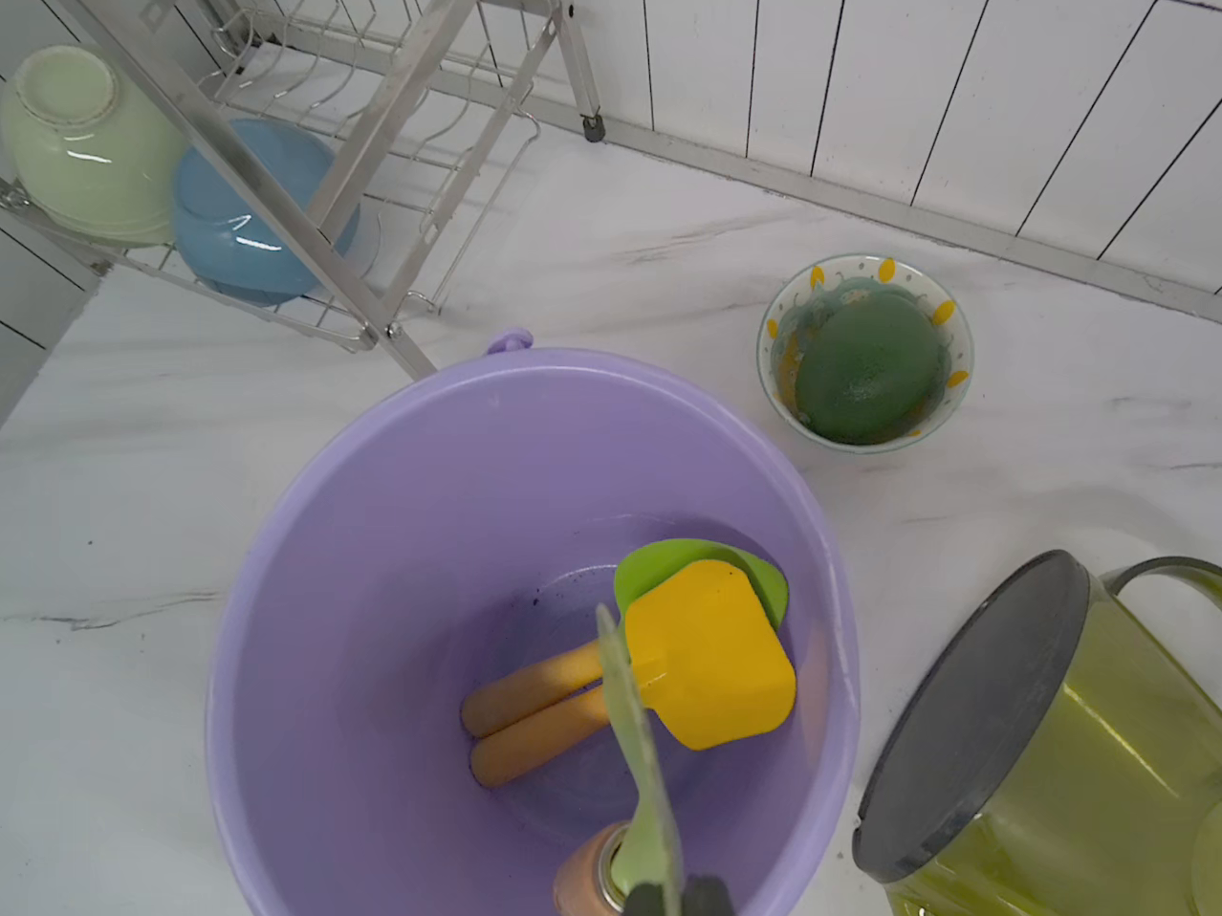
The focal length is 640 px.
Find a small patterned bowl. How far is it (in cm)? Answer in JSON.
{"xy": [832, 283], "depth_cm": 38.6}
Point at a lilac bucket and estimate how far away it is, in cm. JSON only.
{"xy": [444, 542], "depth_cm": 29.0}
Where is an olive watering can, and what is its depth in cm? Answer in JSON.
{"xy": [1075, 829], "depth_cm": 25.3}
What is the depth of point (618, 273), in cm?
45.3
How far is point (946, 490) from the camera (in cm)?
40.0
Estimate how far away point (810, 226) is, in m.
0.455
